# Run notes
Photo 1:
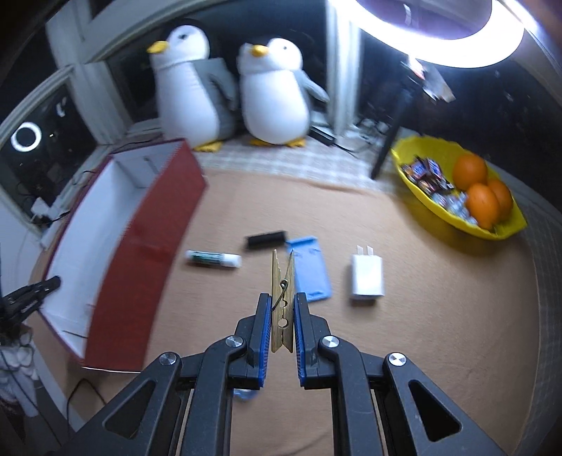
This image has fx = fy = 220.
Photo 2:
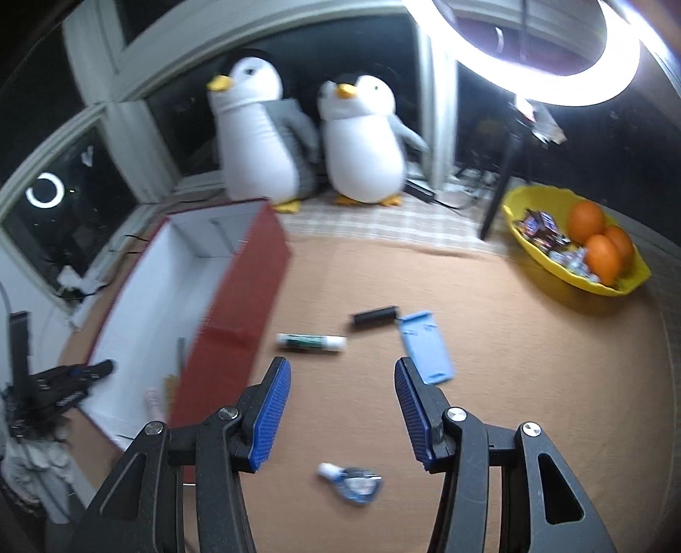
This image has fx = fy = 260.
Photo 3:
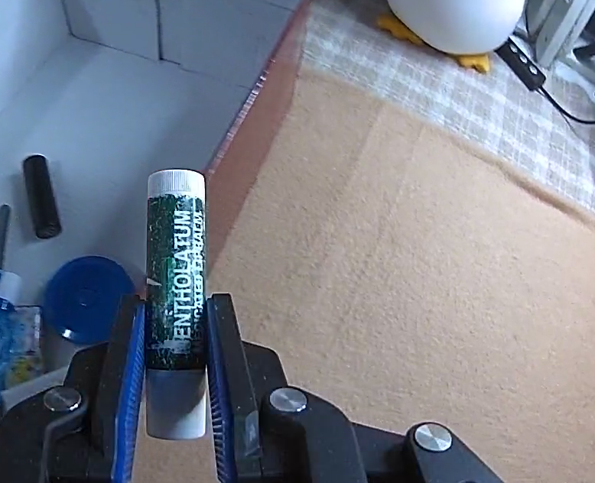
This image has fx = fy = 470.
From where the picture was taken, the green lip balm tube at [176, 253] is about 115 mm away.
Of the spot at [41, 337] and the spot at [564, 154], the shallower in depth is the spot at [41, 337].
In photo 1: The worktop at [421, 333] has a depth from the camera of 203 mm.
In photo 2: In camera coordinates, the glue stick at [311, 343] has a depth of 270 mm.
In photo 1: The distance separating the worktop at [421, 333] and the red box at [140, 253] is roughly 339 mm.
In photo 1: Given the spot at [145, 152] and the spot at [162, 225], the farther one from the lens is the spot at [145, 152].
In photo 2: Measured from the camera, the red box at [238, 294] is 243 mm away.
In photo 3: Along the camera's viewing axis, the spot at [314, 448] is 69 mm out.
